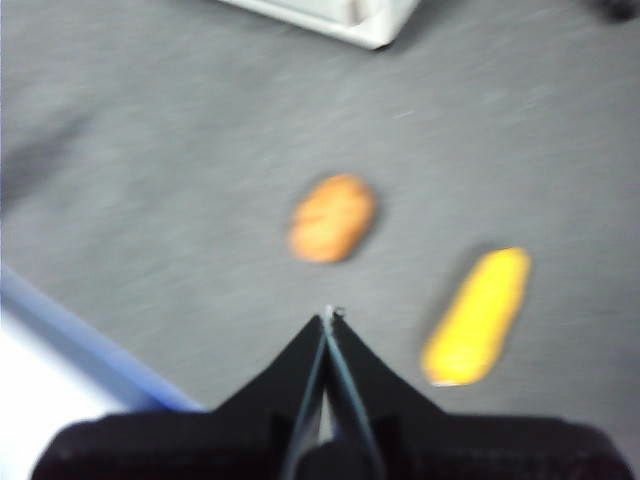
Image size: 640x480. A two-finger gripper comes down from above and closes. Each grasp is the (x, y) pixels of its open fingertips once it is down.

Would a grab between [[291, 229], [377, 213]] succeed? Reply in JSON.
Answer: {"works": true}

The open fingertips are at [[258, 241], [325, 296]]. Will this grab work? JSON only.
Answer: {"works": false, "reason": "misses"}

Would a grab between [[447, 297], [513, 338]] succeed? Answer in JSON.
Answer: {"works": true}

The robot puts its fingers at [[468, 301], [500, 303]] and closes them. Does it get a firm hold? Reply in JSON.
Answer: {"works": false, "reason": "too_narrow"}

